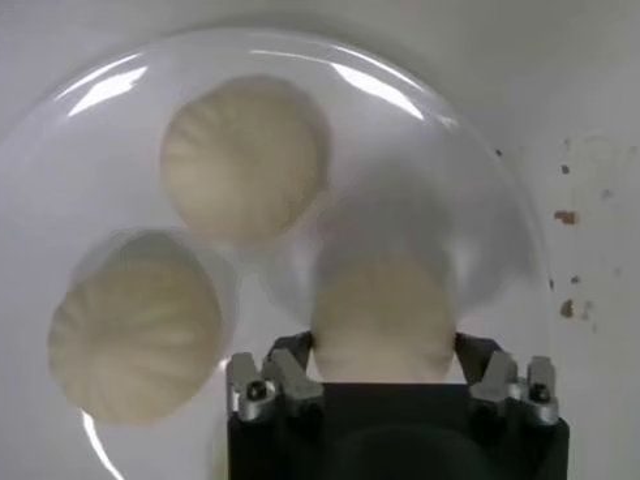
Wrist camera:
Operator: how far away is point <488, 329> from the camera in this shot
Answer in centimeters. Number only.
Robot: 23.7
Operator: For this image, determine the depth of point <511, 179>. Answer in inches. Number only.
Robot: 9.1
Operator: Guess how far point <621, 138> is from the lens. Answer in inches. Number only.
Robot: 9.7
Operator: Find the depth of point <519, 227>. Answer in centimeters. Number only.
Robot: 23.0
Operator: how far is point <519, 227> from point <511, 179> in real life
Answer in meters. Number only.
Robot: 0.028
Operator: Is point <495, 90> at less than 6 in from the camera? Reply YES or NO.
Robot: NO.
